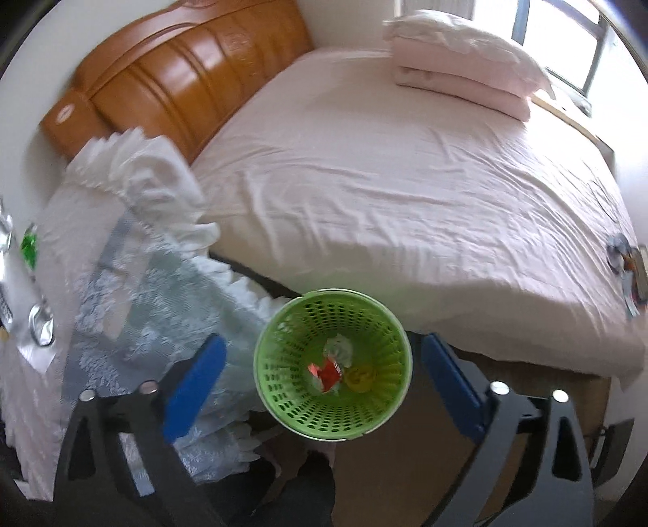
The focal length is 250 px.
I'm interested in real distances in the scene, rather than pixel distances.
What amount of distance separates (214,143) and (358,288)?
27.24 inches

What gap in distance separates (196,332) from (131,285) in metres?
0.146

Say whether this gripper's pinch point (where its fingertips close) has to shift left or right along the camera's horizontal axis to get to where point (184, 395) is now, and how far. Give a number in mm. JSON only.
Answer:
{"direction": "left", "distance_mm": 57}

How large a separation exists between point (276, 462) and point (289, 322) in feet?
2.297

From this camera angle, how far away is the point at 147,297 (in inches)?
10.41

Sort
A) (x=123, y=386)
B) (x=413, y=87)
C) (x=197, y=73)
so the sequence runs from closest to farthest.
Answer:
(x=123, y=386) → (x=197, y=73) → (x=413, y=87)

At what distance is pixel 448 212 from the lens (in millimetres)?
522

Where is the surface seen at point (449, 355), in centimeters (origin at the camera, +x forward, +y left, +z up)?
(9.5, -5.5, -3.9)

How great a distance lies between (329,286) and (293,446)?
2.246ft

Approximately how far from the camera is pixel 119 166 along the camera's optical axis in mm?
216

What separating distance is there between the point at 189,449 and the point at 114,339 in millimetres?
341

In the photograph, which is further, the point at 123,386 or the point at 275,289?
the point at 275,289

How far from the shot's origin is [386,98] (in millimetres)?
764

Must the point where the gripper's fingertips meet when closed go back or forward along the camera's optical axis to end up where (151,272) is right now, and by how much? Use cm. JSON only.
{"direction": "forward", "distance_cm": 13.3}

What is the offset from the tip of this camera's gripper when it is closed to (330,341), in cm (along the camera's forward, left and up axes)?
(50.7, -1.9, -15.6)

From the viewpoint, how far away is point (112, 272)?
0.692ft

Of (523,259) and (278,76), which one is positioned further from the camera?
(278,76)

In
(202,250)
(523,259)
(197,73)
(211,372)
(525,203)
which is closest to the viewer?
(211,372)

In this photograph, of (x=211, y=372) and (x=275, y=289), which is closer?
(x=211, y=372)

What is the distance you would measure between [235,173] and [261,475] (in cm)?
95.8

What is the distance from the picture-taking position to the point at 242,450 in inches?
20.07

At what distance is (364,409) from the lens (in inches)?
17.95

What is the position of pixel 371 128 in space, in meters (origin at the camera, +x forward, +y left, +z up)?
(0.682, -0.151, 0.430)

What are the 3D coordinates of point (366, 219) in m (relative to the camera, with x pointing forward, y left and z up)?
(0.530, -0.095, 0.103)

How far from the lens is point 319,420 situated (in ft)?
1.376

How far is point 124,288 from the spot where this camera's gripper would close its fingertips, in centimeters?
25.8

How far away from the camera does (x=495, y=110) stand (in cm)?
72.5
